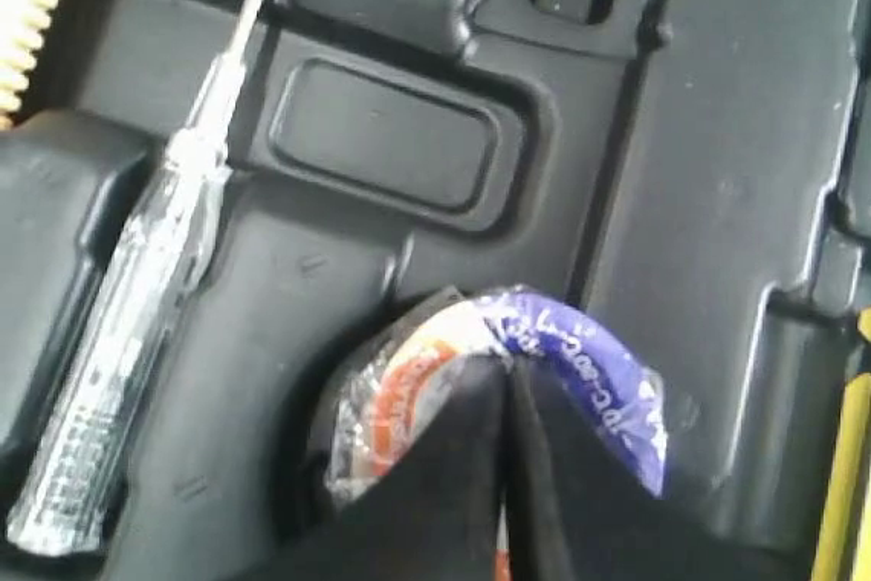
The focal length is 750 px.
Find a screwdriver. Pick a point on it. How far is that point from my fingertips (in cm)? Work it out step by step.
Where the fingertips would meet: at (497, 438), depth ≈ 12.0 cm
Screwdriver: at (164, 251), depth ≈ 13.2 cm
Forward = object depth - fingertip depth = 13.2 - 12.0 = 1.2 cm
Right of the fingertips ≈ -5.8 cm
Down from the fingertips ≈ -2.9 cm
Straight-line distance = sqrt(forward^2 + right^2 + down^2) = sqrt(1.2^2 + (-5.8)^2 + (-2.9)^2) = 6.6 cm
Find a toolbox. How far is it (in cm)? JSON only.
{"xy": [650, 106], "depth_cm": 14.6}
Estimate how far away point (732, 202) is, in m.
0.145
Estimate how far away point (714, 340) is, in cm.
14.1
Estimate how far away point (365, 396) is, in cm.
11.4
